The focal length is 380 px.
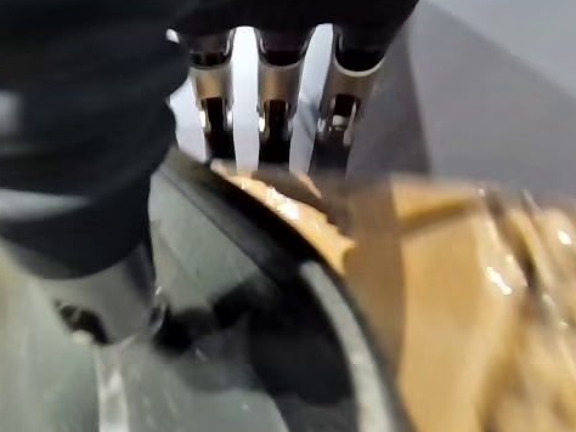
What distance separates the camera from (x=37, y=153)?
0.161 feet

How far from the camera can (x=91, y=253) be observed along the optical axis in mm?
68

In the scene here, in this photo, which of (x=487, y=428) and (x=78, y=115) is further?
(x=487, y=428)

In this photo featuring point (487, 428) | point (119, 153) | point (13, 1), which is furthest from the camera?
point (487, 428)

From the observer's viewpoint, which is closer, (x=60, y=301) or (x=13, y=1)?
(x=13, y=1)

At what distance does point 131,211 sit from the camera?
0.223 ft

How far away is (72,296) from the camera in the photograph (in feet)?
0.247

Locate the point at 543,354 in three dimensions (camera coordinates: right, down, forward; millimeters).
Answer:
(79, 43, 126)

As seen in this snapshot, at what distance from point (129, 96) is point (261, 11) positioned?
38 millimetres

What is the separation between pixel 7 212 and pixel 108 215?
0.58 inches

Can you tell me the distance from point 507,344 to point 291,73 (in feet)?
0.364

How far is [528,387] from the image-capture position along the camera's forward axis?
122mm

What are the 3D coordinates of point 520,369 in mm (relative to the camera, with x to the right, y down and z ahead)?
(71, 47, 124)

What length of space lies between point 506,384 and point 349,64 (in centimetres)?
10.9

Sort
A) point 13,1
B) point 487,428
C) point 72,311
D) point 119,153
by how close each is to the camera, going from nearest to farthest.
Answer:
point 13,1 → point 119,153 → point 72,311 → point 487,428

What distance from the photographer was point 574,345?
12.6 centimetres

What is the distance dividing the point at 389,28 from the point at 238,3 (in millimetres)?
46

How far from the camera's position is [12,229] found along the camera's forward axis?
55 millimetres

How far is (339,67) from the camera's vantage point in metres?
0.126

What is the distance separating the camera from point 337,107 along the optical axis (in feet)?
0.447

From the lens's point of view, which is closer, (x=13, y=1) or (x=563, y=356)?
(x=13, y=1)

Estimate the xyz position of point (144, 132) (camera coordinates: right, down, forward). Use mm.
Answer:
(-23, -13, 60)

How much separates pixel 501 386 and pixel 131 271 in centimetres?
11.3
